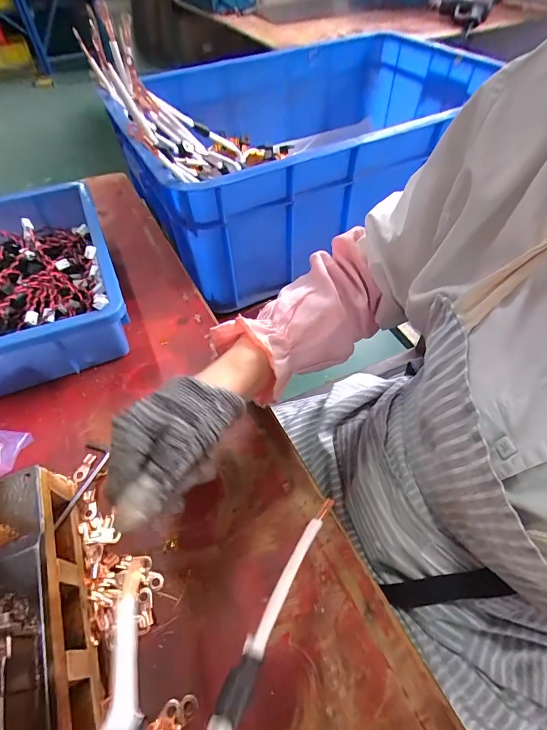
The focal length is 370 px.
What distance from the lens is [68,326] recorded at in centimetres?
33.5

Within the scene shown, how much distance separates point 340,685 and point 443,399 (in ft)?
0.649

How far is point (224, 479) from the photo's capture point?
322 millimetres

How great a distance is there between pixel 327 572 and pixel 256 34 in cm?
152.1

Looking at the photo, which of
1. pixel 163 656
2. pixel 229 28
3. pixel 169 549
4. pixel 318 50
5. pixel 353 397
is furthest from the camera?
pixel 229 28

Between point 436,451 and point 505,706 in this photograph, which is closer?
point 436,451

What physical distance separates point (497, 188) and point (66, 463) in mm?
393

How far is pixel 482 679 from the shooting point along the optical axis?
0.316 meters

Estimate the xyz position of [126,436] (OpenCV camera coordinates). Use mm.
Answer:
(-91, 44, 226)

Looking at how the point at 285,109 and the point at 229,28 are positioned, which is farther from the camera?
the point at 229,28

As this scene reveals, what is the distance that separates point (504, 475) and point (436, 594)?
193 millimetres

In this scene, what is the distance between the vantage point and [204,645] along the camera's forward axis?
0.255 metres

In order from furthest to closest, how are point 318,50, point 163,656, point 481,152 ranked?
point 318,50, point 163,656, point 481,152

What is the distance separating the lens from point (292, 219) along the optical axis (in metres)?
0.462

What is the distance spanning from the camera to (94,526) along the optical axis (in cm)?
30.3

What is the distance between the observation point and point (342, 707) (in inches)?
9.15

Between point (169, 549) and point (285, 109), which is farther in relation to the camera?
point (285, 109)

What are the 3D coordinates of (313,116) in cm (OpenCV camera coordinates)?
(7.8, -47.6, 70.2)

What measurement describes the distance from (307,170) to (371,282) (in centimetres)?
16.6

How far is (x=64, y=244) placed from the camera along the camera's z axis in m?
0.446

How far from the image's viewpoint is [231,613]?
26.6cm

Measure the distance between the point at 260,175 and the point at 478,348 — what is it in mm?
289

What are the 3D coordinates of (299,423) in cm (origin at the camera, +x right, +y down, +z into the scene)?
(3.7, 8.3, 52.3)
